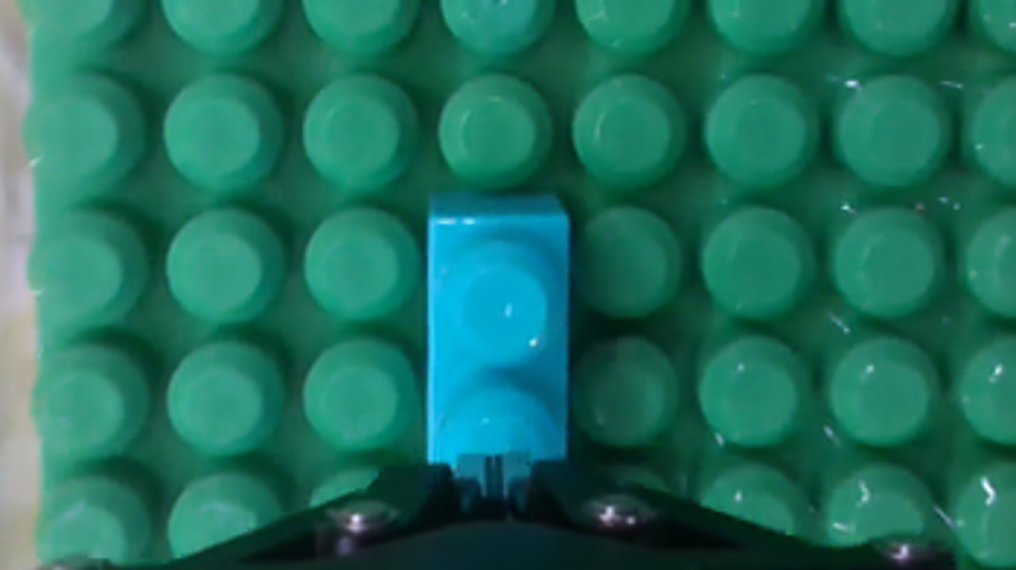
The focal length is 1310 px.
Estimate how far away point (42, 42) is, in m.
0.304
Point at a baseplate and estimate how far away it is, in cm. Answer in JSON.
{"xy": [889, 42], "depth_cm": 31.0}
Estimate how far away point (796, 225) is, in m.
0.316
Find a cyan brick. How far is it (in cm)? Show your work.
Position in the image: (499, 327)
Edge pixels: (429, 330), (569, 330)
Size in pixels = 569 − 429 = 140 px
Real size ≈ 3.0 cm
Depth = focal length × real size ÷ size in pixels = 1310 × 3.0 ÷ 140 = 28.1 cm
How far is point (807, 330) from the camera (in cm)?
32.2
